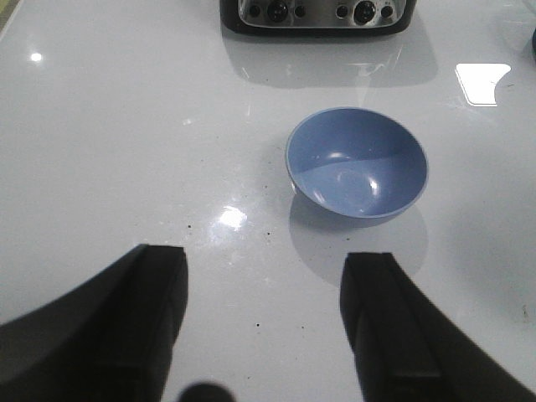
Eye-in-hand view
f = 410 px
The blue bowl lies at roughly 447 millimetres from the camera.
